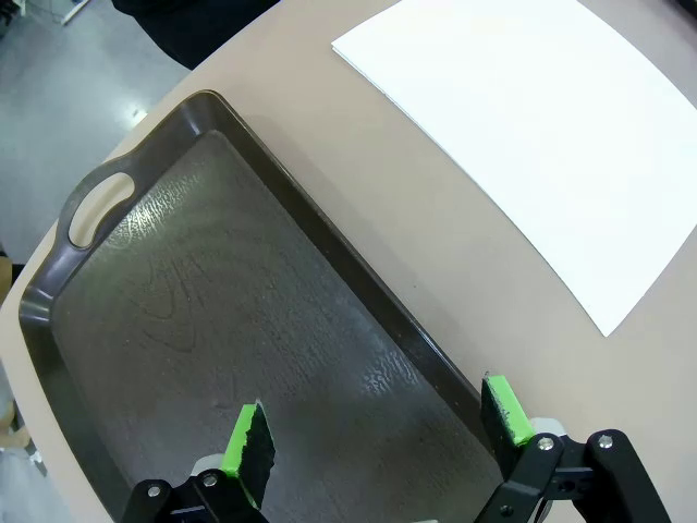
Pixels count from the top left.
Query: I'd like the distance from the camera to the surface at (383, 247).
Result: 25.2 centimetres
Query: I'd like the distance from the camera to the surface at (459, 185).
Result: 24.9 centimetres
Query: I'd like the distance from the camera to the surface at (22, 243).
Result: 139.7 centimetres
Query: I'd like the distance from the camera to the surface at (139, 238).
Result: 28.0 centimetres
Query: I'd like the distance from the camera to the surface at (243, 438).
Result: 11.0 centimetres
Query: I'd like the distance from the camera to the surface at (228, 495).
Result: 8.6 centimetres
